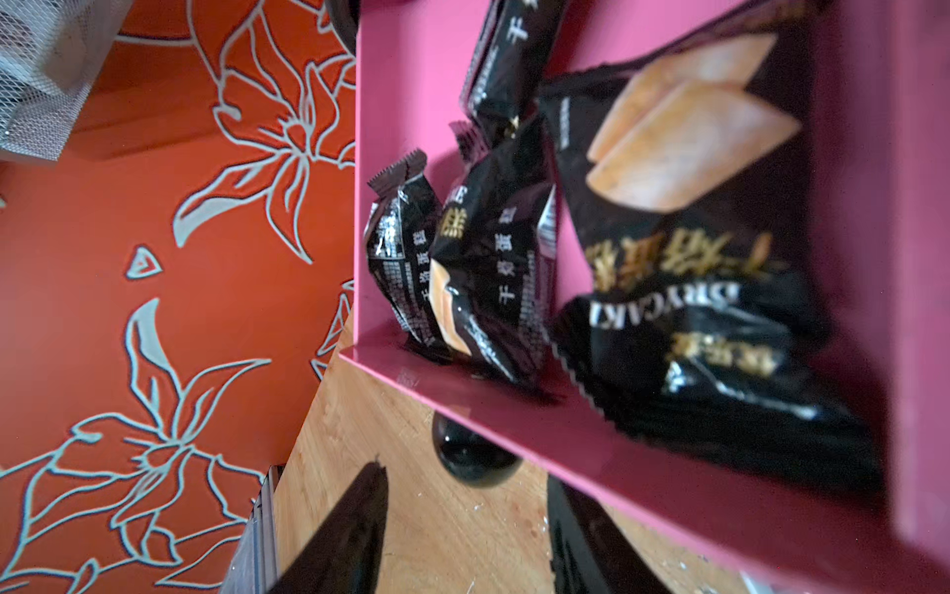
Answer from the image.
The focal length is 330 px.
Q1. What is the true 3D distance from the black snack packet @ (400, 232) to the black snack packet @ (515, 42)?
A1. Just about 66 millimeters.

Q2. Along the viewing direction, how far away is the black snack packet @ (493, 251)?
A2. It's 93 millimeters away.

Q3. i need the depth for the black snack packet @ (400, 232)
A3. 123 millimeters from the camera.

